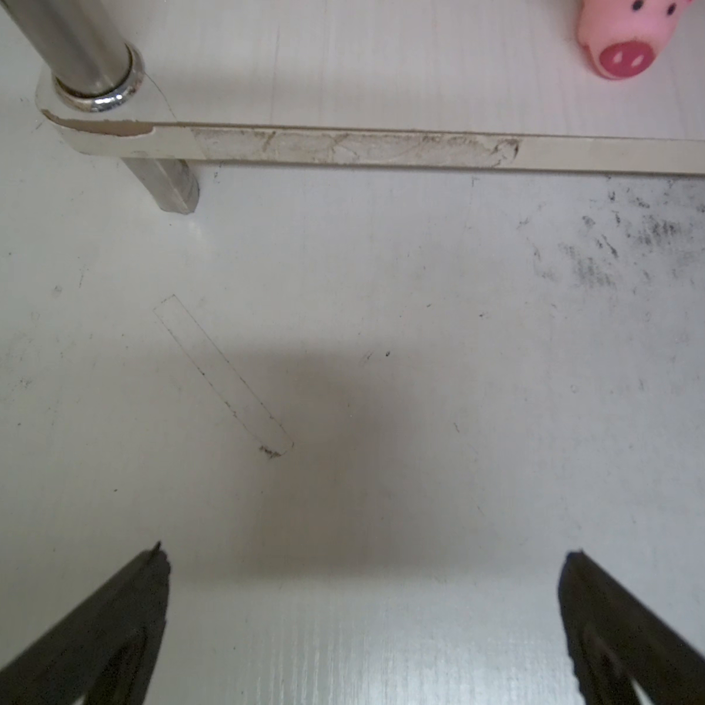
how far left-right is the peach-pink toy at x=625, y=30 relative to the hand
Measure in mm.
Right by 88 mm.
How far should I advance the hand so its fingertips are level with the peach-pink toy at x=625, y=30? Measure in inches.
4.0 in.
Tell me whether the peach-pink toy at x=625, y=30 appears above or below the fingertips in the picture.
Above.
